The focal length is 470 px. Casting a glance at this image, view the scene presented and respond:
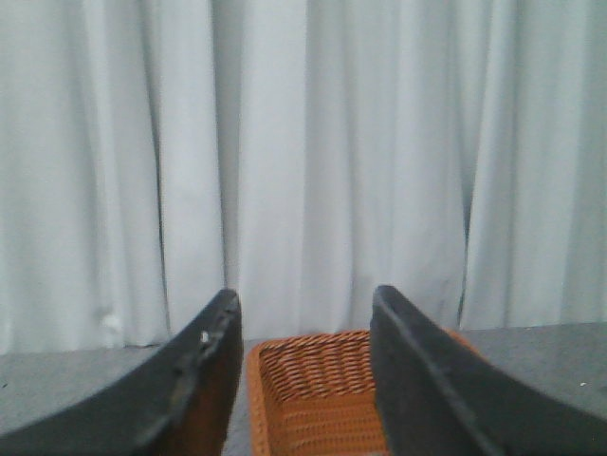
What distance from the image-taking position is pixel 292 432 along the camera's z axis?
46.9cm

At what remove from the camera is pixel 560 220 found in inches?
28.18

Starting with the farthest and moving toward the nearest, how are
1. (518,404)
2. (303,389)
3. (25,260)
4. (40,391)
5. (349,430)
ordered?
(25,260), (40,391), (303,389), (349,430), (518,404)

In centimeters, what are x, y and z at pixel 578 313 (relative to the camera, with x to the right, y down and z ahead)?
(43.4, 16.5, 74.9)

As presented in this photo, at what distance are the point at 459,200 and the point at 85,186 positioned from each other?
1.730ft

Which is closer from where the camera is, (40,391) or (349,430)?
(349,430)

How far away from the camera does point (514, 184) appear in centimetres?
71.6

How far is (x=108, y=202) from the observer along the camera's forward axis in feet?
2.076

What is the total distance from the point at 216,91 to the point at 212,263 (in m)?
0.239

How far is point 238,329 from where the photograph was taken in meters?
0.110

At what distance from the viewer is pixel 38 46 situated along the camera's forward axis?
59.9 cm

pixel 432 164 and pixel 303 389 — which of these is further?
pixel 432 164

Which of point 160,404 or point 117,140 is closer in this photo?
point 160,404

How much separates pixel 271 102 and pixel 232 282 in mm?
265

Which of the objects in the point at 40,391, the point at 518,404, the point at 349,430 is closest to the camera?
the point at 518,404

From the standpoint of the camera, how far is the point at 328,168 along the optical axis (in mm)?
672

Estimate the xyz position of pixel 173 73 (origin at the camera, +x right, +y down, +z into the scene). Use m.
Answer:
(-0.173, -0.178, 0.620)

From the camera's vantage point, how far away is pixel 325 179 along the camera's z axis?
2.208 feet

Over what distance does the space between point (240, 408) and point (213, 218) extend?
0.249 metres

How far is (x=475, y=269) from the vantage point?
701 mm

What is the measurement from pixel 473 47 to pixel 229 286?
490 millimetres

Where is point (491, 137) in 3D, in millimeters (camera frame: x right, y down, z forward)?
(267, -102, 671)

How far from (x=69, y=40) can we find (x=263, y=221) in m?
0.342
